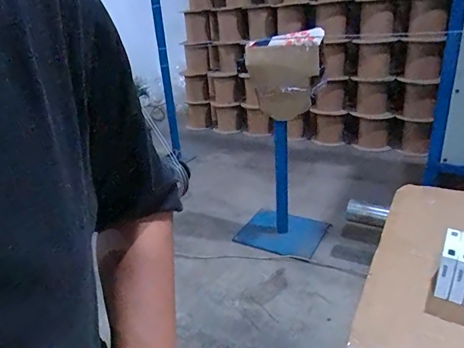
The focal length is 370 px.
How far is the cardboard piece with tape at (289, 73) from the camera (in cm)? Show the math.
Opposite edges: (286, 33), (286, 120)
Physical size ≈ 40.5 cm
Apparent size = 120 - 33 = 87 px
Depth = focal length · physical size / apparent size = 370 · 40.5 / 87 = 172.2 cm
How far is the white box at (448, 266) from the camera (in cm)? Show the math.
Opposite edges: (448, 227), (448, 301)
Physical size ≈ 12.8 cm
Apparent size = 301 - 227 = 74 px
Depth = focal length · physical size / apparent size = 370 · 12.8 / 74 = 64.0 cm
